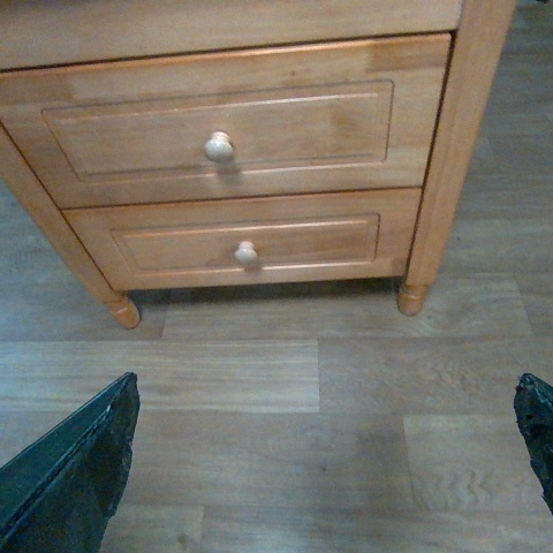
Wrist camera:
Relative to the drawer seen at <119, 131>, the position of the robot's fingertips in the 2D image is lower.
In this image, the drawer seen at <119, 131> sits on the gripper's left.
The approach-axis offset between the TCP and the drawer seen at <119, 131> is 331 millimeters.
